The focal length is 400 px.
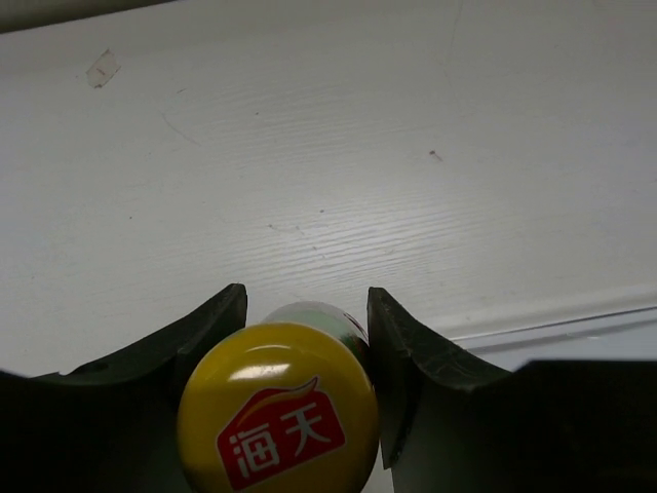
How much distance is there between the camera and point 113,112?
12.09 inches

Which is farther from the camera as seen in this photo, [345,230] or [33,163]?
[33,163]

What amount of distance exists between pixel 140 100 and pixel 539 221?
0.998ft

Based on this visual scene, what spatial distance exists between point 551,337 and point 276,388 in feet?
0.761

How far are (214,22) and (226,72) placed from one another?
0.153ft

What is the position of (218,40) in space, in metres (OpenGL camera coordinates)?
(-0.080, 0.164, -0.312)

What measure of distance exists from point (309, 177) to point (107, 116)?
0.165 meters

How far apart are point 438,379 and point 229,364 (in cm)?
3.7

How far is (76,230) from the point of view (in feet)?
0.956

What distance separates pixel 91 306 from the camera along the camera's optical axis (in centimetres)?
28.0

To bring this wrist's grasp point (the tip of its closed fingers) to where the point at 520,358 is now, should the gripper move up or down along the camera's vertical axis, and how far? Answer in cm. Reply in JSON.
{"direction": "down", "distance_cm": 5.0}

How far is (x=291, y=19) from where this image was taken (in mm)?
311

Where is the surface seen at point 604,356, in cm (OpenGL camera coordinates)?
(17.4, -6.5, -24.4)

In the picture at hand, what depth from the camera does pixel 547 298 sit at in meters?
0.260

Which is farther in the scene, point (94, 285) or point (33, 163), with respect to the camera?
point (33, 163)

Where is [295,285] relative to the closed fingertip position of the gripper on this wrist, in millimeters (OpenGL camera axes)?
(-12, -7, -124)

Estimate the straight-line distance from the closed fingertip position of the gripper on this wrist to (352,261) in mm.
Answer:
127

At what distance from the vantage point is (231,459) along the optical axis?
7.0cm

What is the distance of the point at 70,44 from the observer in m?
0.321

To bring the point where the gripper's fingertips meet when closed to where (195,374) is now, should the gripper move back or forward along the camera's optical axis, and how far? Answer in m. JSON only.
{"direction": "back", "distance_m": 0.072}

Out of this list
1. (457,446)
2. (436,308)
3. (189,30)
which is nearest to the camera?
(457,446)

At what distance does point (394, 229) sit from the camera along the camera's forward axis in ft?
0.904

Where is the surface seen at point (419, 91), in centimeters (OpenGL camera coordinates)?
(7.2, 11.6, -29.3)

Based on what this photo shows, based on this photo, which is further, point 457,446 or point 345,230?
point 345,230

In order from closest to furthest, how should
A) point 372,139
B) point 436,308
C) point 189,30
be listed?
1. point 436,308
2. point 372,139
3. point 189,30

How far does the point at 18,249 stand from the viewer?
0.958ft

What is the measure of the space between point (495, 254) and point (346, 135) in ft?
0.433
